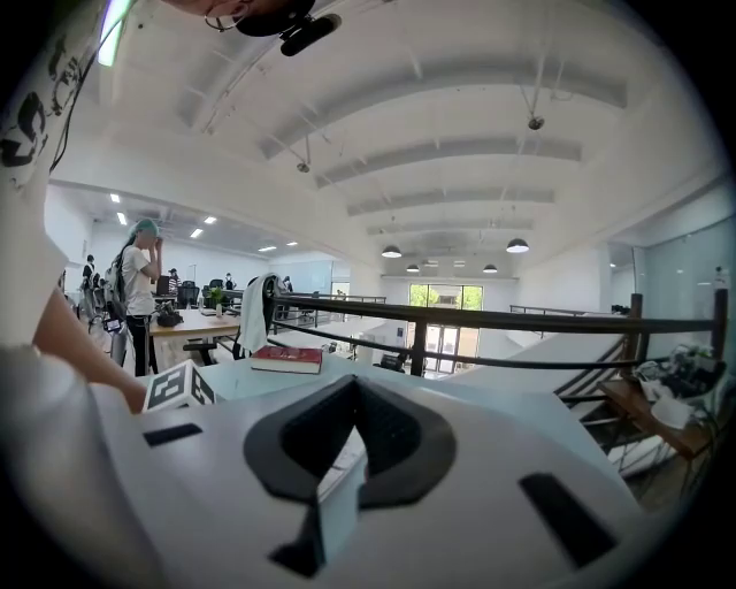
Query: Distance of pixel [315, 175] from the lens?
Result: approximately 3.73 meters
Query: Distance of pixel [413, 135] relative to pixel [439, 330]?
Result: approximately 7.41 meters
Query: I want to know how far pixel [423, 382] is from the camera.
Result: approximately 0.63 meters
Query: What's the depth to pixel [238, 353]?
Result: approximately 1.07 meters
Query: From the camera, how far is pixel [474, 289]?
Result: approximately 6.25 meters
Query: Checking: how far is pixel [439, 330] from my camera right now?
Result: approximately 7.58 meters
